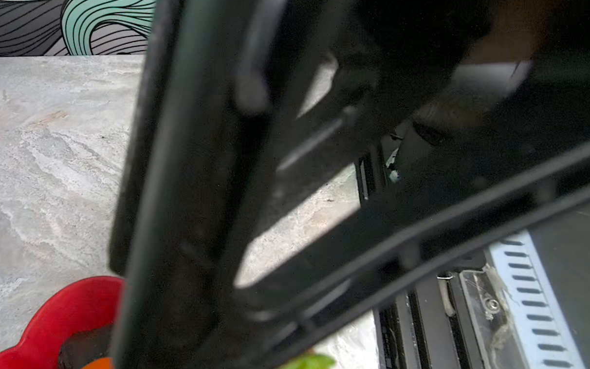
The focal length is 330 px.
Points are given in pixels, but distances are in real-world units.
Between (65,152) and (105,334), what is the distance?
27.2cm

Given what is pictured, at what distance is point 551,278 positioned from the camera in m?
0.319

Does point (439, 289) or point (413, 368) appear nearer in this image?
point (413, 368)

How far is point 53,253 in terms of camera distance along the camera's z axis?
289mm

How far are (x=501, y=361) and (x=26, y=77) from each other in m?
0.673

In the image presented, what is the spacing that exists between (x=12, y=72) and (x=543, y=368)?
2.398ft

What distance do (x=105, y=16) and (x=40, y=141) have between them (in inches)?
10.66

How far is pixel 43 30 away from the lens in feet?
1.806

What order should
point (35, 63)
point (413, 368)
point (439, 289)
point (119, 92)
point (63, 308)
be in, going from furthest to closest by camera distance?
point (35, 63)
point (119, 92)
point (439, 289)
point (413, 368)
point (63, 308)

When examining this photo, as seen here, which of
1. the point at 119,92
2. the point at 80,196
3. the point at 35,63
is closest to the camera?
the point at 80,196

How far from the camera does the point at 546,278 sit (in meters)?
0.318

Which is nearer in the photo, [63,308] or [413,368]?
[63,308]

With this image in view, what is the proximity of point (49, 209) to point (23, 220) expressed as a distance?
2.9 centimetres

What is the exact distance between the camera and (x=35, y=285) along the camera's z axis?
26.7 cm

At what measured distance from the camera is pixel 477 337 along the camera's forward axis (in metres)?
0.279

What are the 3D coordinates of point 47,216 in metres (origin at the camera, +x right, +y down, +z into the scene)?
(-0.271, 0.032, 0.315)

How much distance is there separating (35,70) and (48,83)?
0.051 meters

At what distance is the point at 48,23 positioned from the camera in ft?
1.783

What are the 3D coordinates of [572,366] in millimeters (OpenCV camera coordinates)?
(202, 128, 273)

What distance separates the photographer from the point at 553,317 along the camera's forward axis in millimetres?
296

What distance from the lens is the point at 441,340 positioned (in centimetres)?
27.7

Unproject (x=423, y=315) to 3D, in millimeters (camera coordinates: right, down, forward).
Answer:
(105, 104, 288)

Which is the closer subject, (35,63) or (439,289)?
(439,289)
